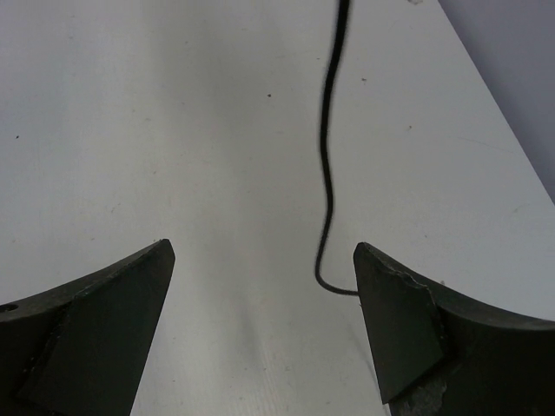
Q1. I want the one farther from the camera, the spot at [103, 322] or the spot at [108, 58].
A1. The spot at [108, 58].

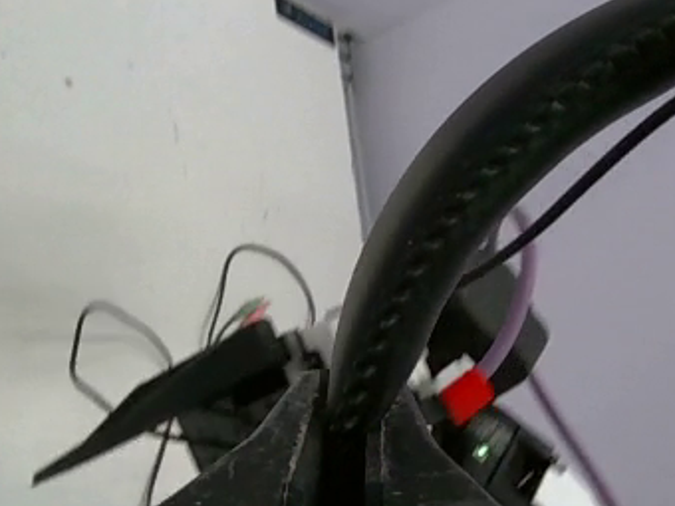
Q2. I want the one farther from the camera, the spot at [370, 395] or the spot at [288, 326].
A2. The spot at [288, 326].

